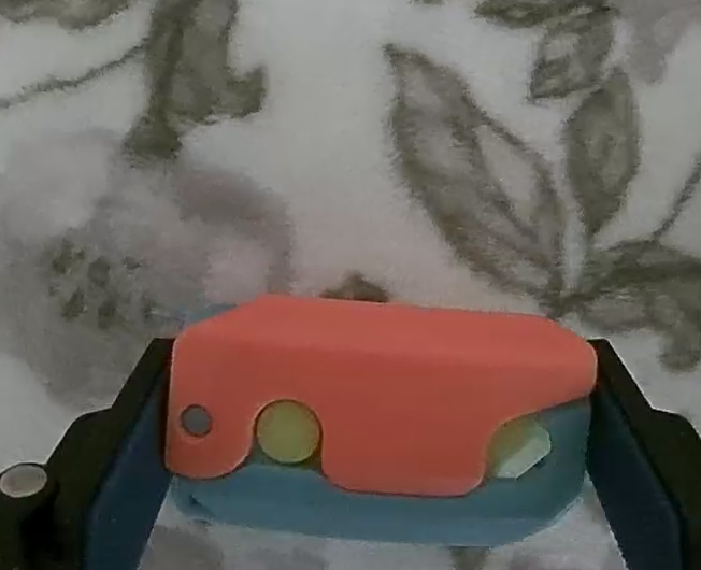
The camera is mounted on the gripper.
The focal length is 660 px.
the spot at <103, 259> depth value:
13 cm
the spot at <482, 29> observed depth:
13 cm
lens-to-spot at <545, 533> distance:
13 cm
3D distance between the spot at <691, 399> and the spot at <545, 533>:
4 cm
farther from viewpoint the spot at <43, 489> vs the spot at <96, 195>:
the spot at <96, 195>
lens-to-spot at <691, 399> distance:
13 cm
the spot at <520, 15> z distance from camera:
13 cm
